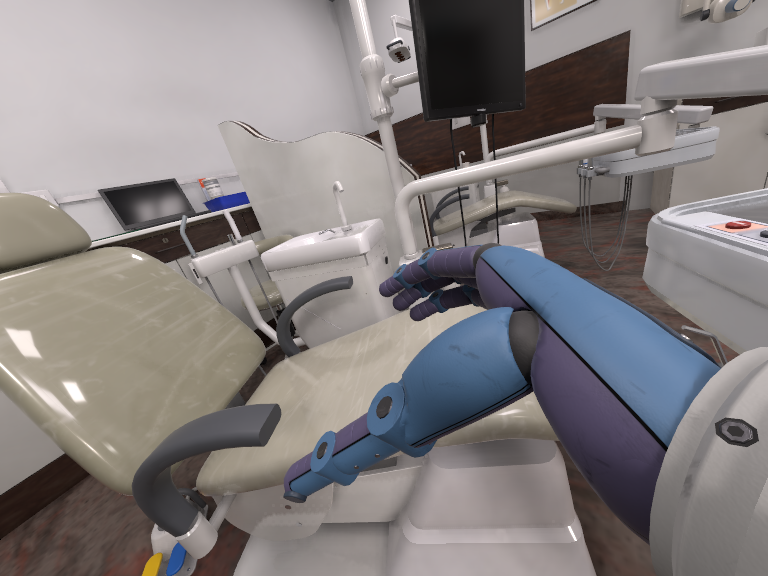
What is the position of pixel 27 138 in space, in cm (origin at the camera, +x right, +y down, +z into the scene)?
(-177.2, -74.3, 136.3)

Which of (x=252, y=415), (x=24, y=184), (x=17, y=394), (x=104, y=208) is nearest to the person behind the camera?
(x=252, y=415)

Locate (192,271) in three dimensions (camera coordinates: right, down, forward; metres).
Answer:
(-1.055, -0.091, 1.510)

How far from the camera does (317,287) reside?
2.837 feet

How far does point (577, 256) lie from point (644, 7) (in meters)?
1.92

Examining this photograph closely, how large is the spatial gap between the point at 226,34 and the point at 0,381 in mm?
2766

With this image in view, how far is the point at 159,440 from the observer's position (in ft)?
1.93

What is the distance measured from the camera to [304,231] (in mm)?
1623

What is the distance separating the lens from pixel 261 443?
36.5cm

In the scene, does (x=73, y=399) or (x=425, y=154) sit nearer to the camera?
(x=73, y=399)

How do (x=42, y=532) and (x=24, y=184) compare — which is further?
(x=24, y=184)

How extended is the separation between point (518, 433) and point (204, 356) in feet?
2.58

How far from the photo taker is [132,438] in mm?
557

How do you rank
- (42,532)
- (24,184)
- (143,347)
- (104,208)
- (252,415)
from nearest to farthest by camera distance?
(252,415), (143,347), (42,532), (24,184), (104,208)

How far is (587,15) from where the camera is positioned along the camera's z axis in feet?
7.15

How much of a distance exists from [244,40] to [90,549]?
10.510 feet

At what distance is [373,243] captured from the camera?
96.8cm

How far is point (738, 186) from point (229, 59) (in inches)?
146.99

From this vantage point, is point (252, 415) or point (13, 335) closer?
point (252, 415)

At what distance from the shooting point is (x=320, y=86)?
2936mm

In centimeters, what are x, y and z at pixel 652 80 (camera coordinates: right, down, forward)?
(58.7, -45.3, 59.9)

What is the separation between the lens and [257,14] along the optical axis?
7.704ft

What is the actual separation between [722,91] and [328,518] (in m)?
1.24
